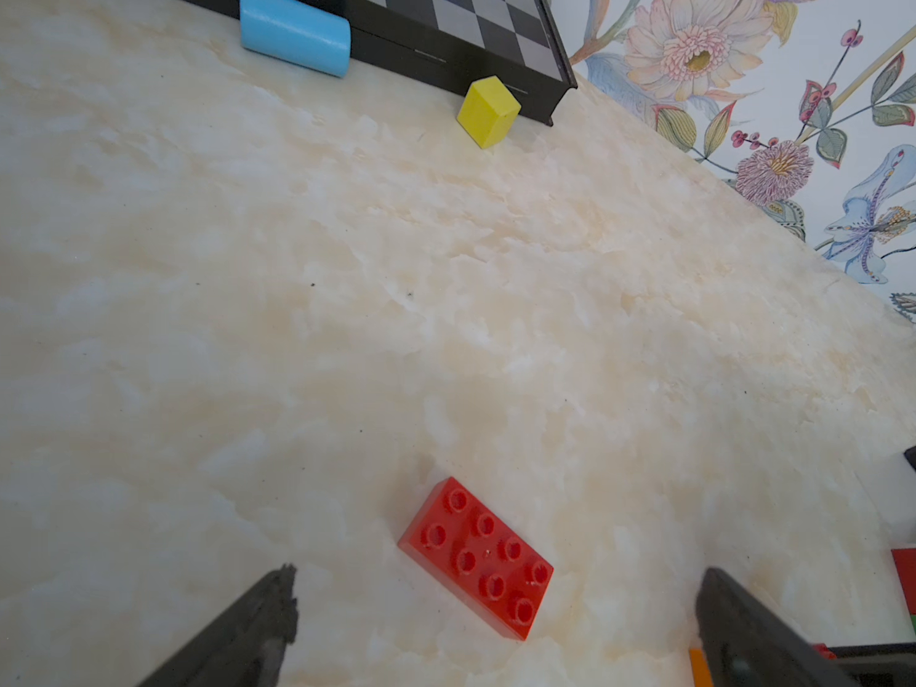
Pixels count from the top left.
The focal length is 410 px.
Query: how much distance between gripper fingers and the lone red brick
Tell me briefly.
Result: Around 8.6 cm to the lone red brick.
